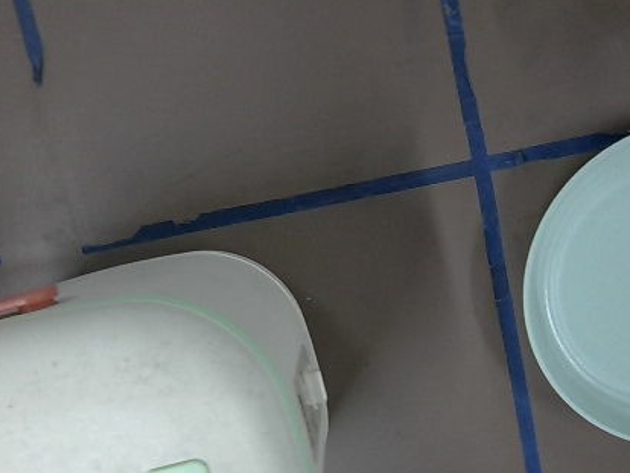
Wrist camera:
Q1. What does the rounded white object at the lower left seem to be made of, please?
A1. It seems to be made mostly of plastic.

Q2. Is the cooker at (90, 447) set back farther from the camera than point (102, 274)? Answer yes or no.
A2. no

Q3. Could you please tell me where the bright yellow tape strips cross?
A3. The tape is actually blue; its strips cross at the upper right.

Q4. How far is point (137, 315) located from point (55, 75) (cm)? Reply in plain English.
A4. I get 22.1 centimeters.

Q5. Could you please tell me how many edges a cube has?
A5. Twelve edges.

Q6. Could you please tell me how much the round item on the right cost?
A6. Sorry, the photo can't show that.

